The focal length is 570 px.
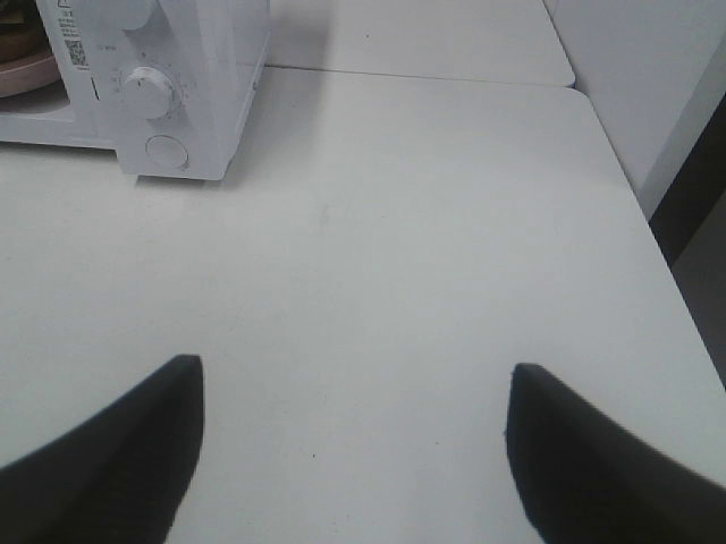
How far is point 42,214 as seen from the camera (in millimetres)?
499

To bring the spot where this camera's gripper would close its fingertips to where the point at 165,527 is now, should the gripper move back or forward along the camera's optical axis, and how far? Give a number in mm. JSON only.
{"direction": "back", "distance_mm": 22}

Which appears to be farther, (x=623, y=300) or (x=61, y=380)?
(x=623, y=300)

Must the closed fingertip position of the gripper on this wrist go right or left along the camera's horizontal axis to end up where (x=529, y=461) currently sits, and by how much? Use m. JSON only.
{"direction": "right", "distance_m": 0.032}

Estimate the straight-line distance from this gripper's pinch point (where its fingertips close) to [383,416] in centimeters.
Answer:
27.1

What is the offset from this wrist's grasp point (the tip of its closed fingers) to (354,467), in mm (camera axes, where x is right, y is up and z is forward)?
(-6, -103, 235)

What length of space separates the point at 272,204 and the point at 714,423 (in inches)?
15.07

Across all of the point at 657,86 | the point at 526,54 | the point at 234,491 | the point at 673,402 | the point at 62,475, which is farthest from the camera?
the point at 526,54

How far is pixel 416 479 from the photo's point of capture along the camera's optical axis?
35.1 centimetres

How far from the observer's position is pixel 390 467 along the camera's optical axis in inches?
14.02

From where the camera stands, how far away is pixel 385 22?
79.0cm

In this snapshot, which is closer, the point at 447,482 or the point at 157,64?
the point at 447,482

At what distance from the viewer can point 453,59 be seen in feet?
2.383

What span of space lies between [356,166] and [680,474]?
50.4cm

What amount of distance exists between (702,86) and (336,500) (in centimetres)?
44.2

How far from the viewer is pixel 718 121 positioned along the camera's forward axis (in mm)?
532

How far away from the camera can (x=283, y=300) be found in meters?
0.444

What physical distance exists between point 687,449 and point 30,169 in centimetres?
58.8

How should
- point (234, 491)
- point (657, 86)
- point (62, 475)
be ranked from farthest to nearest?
point (657, 86) > point (234, 491) > point (62, 475)

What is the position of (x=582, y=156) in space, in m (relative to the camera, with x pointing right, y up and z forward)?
(0.228, 0.099, 0.595)

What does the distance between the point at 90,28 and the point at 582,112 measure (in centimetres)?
50.7

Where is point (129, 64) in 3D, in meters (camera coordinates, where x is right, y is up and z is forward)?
(-0.180, 0.145, 0.440)

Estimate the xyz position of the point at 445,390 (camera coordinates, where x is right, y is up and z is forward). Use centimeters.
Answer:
(5.7, -9.7, 39.5)

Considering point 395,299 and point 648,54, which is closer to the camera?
point 395,299

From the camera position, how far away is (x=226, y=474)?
1.145ft

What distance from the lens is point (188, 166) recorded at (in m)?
0.510

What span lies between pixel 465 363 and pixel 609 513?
0.334 metres
